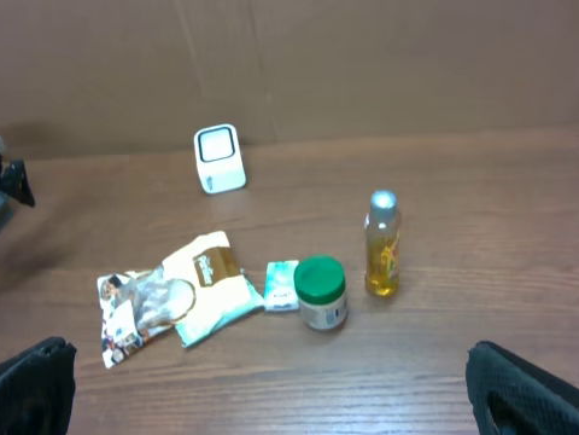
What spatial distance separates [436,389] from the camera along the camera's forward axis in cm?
45.9

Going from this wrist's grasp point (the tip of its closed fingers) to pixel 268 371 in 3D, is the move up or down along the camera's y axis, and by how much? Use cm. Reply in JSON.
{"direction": "down", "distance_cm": 16.5}

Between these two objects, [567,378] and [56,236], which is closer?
[567,378]

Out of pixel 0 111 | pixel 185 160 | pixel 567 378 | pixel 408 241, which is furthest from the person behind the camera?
pixel 0 111

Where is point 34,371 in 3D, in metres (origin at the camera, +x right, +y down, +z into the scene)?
(-0.052, 0.031, 0.078)

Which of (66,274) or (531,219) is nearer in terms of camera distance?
(531,219)

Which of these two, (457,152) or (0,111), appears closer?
(457,152)

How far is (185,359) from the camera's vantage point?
1.763 feet

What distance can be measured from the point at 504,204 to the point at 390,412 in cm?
40.3

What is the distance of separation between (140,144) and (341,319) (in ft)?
2.336

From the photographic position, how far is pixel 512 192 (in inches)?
26.66

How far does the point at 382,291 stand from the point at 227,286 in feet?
0.732

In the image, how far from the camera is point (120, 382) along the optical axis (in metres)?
0.526

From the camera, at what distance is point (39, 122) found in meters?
0.982

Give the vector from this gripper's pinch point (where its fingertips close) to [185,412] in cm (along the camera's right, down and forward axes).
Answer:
(-12.8, 20.8, 38.8)

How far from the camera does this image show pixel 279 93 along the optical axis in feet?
2.725

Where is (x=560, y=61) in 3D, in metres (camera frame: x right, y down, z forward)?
(0.488, -0.282, 0.709)

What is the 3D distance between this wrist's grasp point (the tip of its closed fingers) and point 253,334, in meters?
0.476

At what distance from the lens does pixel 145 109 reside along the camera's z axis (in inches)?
35.69

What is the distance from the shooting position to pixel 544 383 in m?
0.072

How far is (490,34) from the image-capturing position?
0.695 meters

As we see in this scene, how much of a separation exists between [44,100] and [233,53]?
0.511 meters

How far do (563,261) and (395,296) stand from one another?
0.244m

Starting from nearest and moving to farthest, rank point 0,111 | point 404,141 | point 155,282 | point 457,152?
point 155,282 < point 457,152 < point 404,141 < point 0,111

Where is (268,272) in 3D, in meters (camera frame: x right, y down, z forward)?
(-0.033, 0.083, 0.596)

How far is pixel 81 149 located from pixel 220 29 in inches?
20.82

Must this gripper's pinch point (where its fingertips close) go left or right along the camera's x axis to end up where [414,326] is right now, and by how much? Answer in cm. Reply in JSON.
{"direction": "right", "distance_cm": 16.8}
